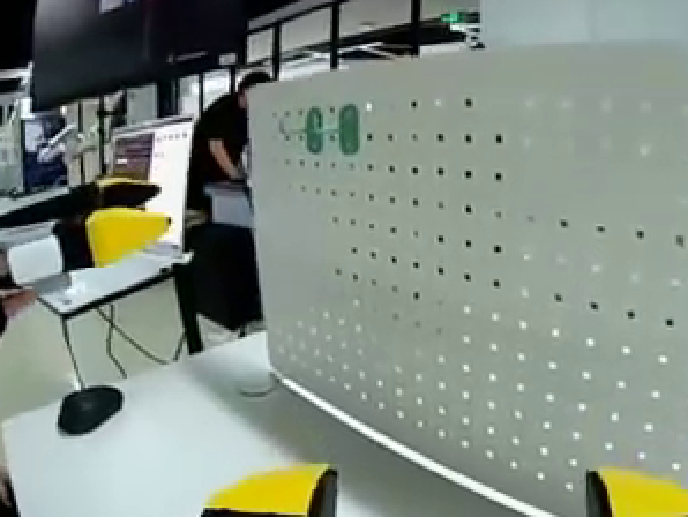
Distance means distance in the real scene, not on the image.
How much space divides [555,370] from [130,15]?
0.816 meters

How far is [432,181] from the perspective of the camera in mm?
364

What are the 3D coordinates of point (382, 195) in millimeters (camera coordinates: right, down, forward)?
(32, -53, 409)

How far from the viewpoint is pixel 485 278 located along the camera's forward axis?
1.126ft

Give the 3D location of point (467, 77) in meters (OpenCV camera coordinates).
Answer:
(0.083, -0.128, 0.319)

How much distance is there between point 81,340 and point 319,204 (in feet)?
8.998

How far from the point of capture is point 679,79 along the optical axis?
20.7 cm

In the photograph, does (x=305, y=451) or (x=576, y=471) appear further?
(x=305, y=451)

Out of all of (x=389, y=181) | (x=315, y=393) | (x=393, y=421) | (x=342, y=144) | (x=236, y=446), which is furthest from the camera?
(x=315, y=393)

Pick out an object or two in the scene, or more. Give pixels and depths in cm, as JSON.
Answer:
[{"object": "white table", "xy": [146, 462], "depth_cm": 46.7}, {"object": "white perforated mounting plate", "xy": [654, 301], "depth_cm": 24.6}]

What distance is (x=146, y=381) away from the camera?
2.113ft

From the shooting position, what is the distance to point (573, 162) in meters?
0.271

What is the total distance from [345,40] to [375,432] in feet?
15.197

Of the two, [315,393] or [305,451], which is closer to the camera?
[305,451]

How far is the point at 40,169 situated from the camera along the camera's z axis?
3.912 metres

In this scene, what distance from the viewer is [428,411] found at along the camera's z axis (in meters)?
0.423

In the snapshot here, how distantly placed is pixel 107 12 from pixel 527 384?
0.875 m

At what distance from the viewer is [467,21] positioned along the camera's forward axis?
3.655 metres
